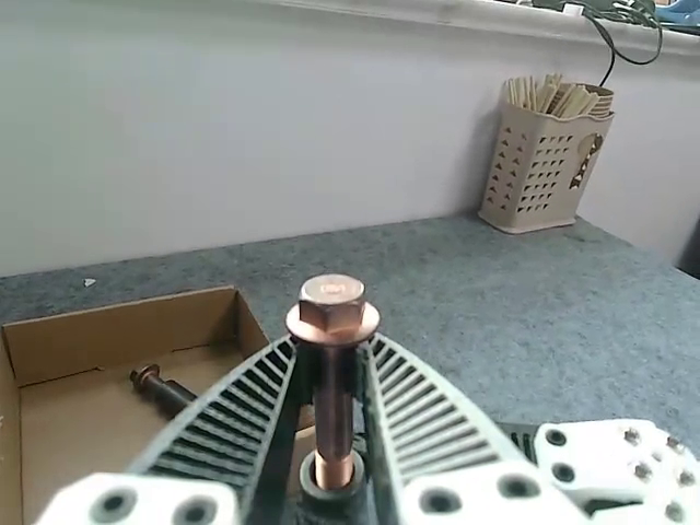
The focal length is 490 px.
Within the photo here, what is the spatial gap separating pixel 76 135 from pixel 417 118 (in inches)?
13.82

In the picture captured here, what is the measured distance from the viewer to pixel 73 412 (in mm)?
317

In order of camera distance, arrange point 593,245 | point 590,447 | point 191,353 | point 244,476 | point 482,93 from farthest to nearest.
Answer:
point 593,245 → point 482,93 → point 191,353 → point 590,447 → point 244,476

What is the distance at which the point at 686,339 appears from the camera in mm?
492

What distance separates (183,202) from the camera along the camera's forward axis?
19.03 inches

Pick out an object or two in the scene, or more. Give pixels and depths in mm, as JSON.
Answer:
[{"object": "black sleeve", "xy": [331, 498], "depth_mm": 135}, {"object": "beige perforated holder", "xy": [543, 154], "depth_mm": 593}, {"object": "upright copper bolt", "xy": [334, 312], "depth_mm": 113}]

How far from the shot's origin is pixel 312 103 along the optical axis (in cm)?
49.8

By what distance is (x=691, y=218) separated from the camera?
3.355 feet

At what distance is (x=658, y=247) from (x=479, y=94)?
654 mm

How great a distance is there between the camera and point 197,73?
0.431m

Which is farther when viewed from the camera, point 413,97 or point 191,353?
point 413,97

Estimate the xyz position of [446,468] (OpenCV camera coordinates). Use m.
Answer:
(0.016, 0.034, 0.081)

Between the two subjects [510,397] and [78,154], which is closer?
[510,397]

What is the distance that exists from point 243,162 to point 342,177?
0.394 feet

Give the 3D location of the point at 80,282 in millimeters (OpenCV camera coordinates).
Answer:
(-238, 18, 439)

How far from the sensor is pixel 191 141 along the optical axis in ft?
1.503

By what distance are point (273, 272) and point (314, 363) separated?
385 millimetres

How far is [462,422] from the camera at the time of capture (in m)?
0.091
